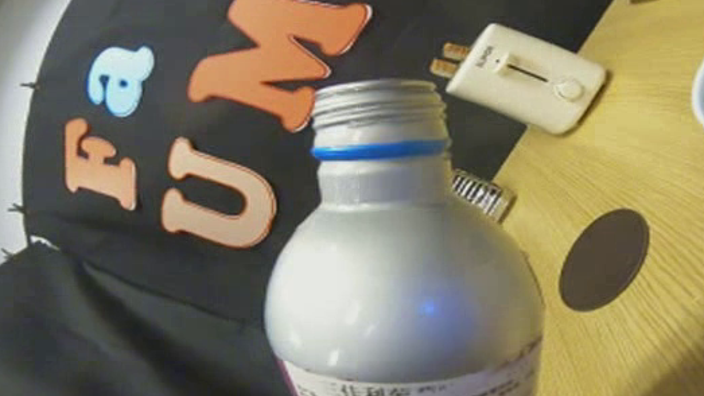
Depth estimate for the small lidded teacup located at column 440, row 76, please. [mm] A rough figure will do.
I'd need a view that shows the small lidded teacup, and this one doesn't.
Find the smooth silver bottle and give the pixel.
column 408, row 311
